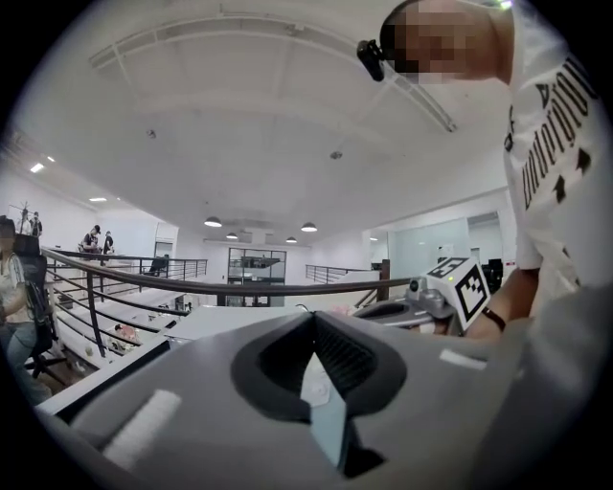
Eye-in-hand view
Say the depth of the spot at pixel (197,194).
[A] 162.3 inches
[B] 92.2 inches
[A]
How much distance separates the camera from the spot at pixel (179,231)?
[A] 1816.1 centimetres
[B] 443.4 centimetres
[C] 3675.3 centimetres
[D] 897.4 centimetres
[B]
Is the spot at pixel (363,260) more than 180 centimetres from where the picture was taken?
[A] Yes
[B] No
[A]
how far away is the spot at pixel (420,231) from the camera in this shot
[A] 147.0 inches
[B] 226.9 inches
[A]
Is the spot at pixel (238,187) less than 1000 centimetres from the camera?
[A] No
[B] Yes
[B]
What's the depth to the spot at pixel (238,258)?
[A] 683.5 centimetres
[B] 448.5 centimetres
[A]
